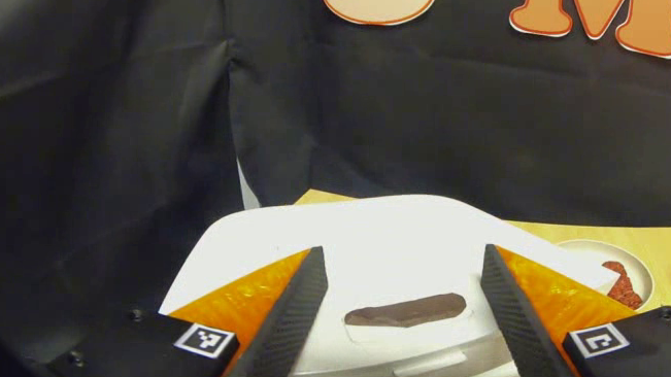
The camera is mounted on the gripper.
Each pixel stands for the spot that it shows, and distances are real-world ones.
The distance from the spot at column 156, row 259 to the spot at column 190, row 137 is 355 mm.
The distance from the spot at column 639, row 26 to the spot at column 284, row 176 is 943 mm.
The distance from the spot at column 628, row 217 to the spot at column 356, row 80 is 721 mm.
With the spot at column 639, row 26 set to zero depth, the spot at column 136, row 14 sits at 198 mm.
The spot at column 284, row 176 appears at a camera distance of 923 mm.
